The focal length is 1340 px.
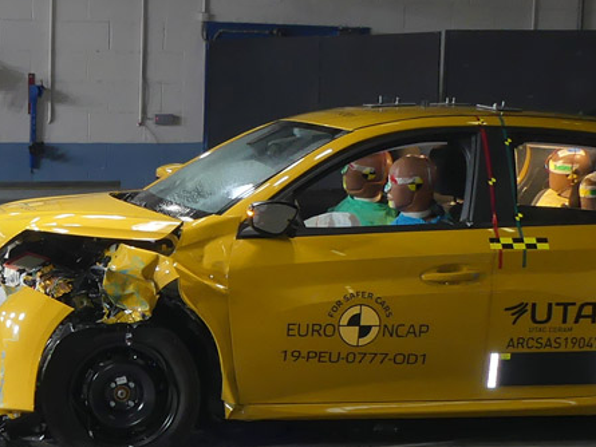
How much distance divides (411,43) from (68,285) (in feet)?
24.3

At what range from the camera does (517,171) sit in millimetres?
6736

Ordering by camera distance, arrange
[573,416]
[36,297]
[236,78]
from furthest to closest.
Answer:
[236,78], [573,416], [36,297]

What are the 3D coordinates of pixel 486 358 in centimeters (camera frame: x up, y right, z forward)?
(-66, 93, 656)

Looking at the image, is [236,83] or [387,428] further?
[236,83]

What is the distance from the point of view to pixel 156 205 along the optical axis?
696 centimetres

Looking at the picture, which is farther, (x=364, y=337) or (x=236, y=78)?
(x=236, y=78)

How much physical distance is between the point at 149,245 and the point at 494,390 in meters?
1.84

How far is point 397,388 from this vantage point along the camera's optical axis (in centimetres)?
650

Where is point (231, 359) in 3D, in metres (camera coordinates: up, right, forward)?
(-0.64, -0.31, 6.31)

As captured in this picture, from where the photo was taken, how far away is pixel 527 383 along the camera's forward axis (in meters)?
6.64

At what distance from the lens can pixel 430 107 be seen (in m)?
7.12

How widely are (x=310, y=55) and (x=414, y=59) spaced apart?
1.29 metres

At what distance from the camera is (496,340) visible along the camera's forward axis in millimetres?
6550

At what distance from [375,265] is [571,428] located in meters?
1.71

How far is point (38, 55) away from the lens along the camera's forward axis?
1359 cm

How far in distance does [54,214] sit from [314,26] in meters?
8.68

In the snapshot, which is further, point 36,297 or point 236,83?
point 236,83

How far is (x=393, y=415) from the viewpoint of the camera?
6536 mm

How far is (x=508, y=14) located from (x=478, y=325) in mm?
9876

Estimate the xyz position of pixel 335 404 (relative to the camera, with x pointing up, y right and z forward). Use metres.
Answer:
(-0.87, 0.18, 6.44)

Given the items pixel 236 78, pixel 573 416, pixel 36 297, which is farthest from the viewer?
pixel 236 78

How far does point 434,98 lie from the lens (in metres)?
13.0
